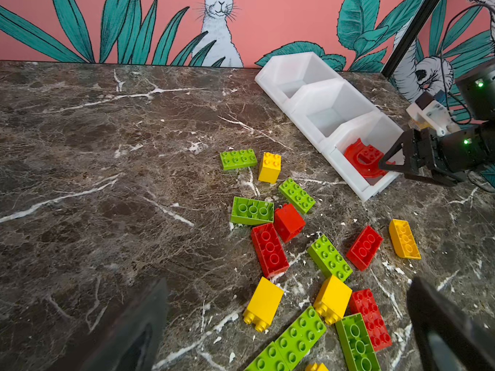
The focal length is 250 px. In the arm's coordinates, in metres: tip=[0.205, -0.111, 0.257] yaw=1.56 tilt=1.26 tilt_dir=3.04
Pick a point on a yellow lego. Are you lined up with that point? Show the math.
Yellow lego: at (266, 300)
Where the gripper would land if lowered vertically: (214, 370)
Offset right in the picture: about 0.045 m
Offset up in the picture: about 0.058 m
Picture right, in the arm's axes = (cos(yaw), sin(yaw)) = (cos(1.56), sin(1.56)) = (0.011, 1.000)
Picture up, in the arm's axes = (-sin(yaw), cos(yaw)) = (-1.000, 0.011)
Move = offset right * picture right + offset up * picture up = 0.045 * (0.011, 1.000) + 0.058 * (-1.000, 0.011) = (-0.058, 0.046) m
Target = tip + move = (0.205, -0.111) + (-0.058, 0.046) = (0.147, -0.065) m
Distance to move = sqrt((-0.058)^2 + 0.046^2) = 0.074 m
Lined up (within 0.02 m)? 0.074 >= 0.02, so no
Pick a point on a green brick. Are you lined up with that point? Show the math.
Green brick: at (331, 263)
Where the gripper would land if lowered vertically: (214, 370)
Offset right in the picture: about 0.145 m
Offset up in the picture: about 0.114 m
Picture right, in the arm's axes = (cos(yaw), sin(yaw)) = (cos(1.56), sin(1.56)) = (0.011, 1.000)
Picture up, in the arm's axes = (-sin(yaw), cos(yaw)) = (-1.000, 0.011)
Move = offset right * picture right + offset up * picture up = 0.145 * (0.011, 1.000) + 0.114 * (-1.000, 0.011) = (-0.112, 0.146) m
Target = tip + move = (0.205, -0.111) + (-0.112, 0.146) = (0.093, 0.035) m
Distance to move = sqrt((-0.112)^2 + 0.146^2) = 0.184 m
Lined up (within 0.02 m)? 0.184 >= 0.02, so no
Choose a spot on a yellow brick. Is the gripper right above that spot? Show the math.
Yellow brick: at (333, 295)
Where the gripper would land if lowered vertically: (214, 370)
Offset right in the picture: about 0.136 m
Offset up in the picture: about 0.069 m
Picture right, in the arm's axes = (cos(yaw), sin(yaw)) = (cos(1.56), sin(1.56)) = (0.011, 1.000)
Picture up, in the arm's axes = (-sin(yaw), cos(yaw)) = (-1.000, 0.011)
Move = offset right * picture right + offset up * picture up = 0.136 * (0.011, 1.000) + 0.069 * (-1.000, 0.011) = (-0.068, 0.137) m
Target = tip + move = (0.205, -0.111) + (-0.068, 0.137) = (0.137, 0.026) m
Distance to move = sqrt((-0.068)^2 + 0.137^2) = 0.153 m
Lined up (within 0.02 m)? 0.153 >= 0.02, so no
